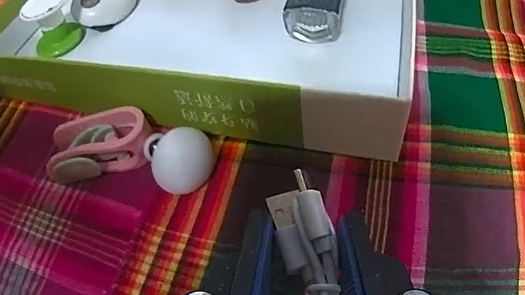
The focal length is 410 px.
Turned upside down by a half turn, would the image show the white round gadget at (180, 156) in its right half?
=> yes
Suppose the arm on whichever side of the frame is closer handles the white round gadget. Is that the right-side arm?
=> no
